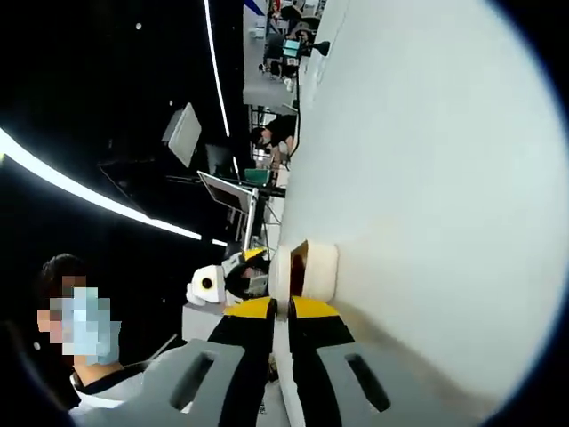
The real-world distance between point column 375, row 182 and point column 215, row 313 is approximately 5105 mm.
The estimated depth of point column 380, row 174 from the camera is 90 mm.
Point column 276, row 154 sits 2509 mm from the camera.
The camera is separated from point column 384, row 154 by 87 mm.
The straight-line distance between point column 380, row 174 and point column 276, row 154 is 2548 mm.
Point column 381, row 112 sits 90 mm from the camera.
Point column 381, row 112 lies at a distance from point column 388, row 73 of about 29 mm.
